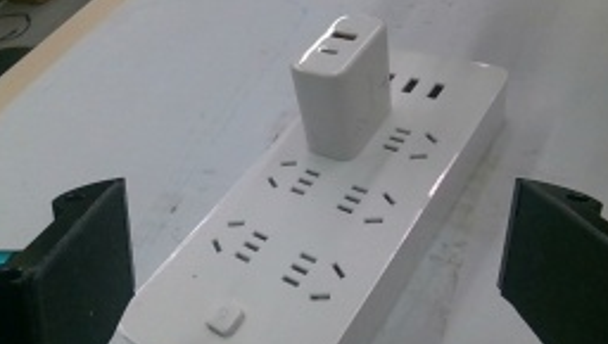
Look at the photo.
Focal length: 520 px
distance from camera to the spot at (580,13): 35.3 cm
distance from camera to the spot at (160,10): 47.2 cm
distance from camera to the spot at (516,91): 30.8 cm
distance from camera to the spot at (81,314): 8.1 cm
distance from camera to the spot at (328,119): 23.5 cm
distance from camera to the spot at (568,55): 32.3 cm
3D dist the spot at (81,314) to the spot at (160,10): 43.7 cm
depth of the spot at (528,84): 31.1 cm
